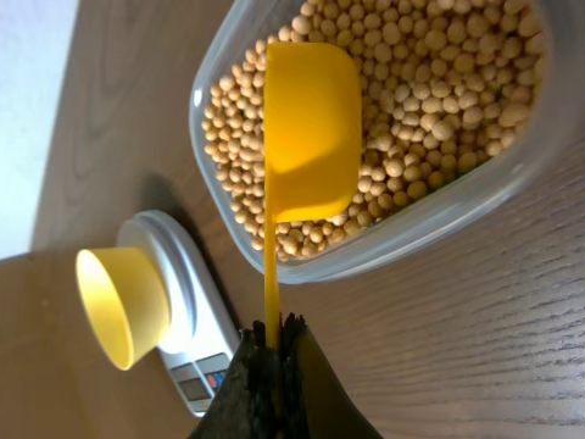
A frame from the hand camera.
the spot at pixel (238,279)-the spot at pixel (407,288) closer to camera:
the spot at pixel (407,288)
nearer the camera, the spot at pixel (34,359) or the spot at pixel (102,195):
the spot at pixel (102,195)
the spot at pixel (542,403) range from camera:
190 mm
the spot at pixel (407,288) / the spot at pixel (238,279) distance:
160 mm
camera range to the spot at pixel (413,292):
225 mm
the spot at pixel (43,255) depth value:
891 mm
